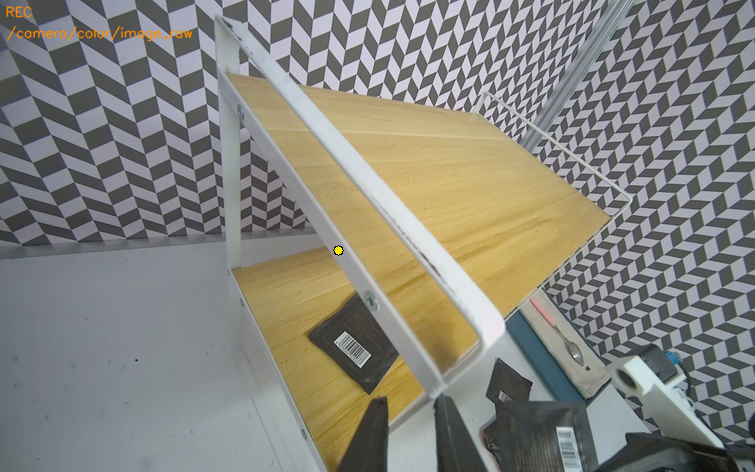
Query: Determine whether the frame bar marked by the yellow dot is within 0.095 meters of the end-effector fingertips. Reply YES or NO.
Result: YES.
